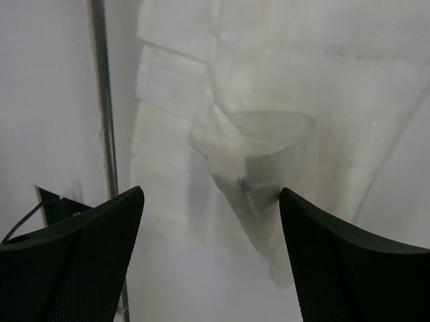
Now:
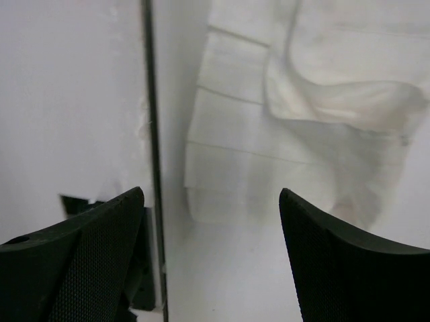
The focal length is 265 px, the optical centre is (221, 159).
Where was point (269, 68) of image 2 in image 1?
[207, 86]
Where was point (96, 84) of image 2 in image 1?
[58, 89]
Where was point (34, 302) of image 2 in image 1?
on the gripper
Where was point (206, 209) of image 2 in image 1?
[154, 222]
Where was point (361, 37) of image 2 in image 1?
[303, 58]
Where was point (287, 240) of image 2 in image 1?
on the gripper
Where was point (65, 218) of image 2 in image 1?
[42, 208]
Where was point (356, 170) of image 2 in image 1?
hidden
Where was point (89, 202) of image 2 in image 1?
[59, 197]
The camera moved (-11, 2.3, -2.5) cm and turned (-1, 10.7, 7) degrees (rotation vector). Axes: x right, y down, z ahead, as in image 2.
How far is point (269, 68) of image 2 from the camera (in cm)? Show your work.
In image 1: (207, 86)
Lens distortion: small
With the camera's turn undone = (207, 86) rotated by (1, -10.7, -7) degrees = (147, 84)
Disparity in x = 147 − 269 = -122 px
Pixels from centre = 147 − 221 = -74 px
Depth = (focal length × move right − pixels from centre × move ahead) / disparity = (265 × (-11) − (-74) × (-2.5)) / (-122) = (-2915 − 185) / (-122) = -3100 / (-122) = 25.4 cm
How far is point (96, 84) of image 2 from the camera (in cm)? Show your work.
In image 1: (58, 89)
Lens distortion: small
With the camera's turn undone = (58, 89) rotated by (1, -10.7, -7) degrees = (-30, 100)
Disparity in x = -30 − 96 = -126 px
Pixels from centre = -30 − 221 = -251 px
Depth = (focal length × move right − pixels from centre × move ahead) / disparity = (265 × (-11) − (-251) × (-2.5)) / (-126) = (-2915 − 627.5) / (-126) = -3542.5 / (-126) = 28.1 cm
